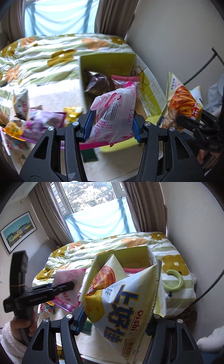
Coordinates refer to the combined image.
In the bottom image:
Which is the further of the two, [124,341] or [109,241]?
[109,241]

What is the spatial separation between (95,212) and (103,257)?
4.316 ft

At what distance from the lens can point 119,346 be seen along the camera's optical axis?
2.90 inches

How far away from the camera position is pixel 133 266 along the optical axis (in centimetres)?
42.6

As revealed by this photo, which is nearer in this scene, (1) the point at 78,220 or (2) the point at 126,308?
(2) the point at 126,308

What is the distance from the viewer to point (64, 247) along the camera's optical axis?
1.259 meters

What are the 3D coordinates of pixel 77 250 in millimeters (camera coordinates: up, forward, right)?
(409, 1185, -523)

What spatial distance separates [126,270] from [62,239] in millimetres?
1638

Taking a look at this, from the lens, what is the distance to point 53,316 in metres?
0.386

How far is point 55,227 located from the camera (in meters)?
1.162

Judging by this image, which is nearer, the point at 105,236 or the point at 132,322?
the point at 132,322

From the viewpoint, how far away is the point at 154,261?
27.6 centimetres

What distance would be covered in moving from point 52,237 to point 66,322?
1.972 metres

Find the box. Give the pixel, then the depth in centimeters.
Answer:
(133, 254), 38.9 centimeters

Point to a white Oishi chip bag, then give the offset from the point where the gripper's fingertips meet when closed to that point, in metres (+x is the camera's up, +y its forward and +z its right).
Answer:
(123, 301), offset (0.017, -0.061, 0.008)

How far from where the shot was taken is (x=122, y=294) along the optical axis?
69 millimetres

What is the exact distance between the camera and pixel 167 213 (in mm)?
774

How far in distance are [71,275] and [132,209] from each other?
1.289 meters

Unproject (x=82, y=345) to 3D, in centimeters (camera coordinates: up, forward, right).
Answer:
(-27.9, 25.3, -12.4)
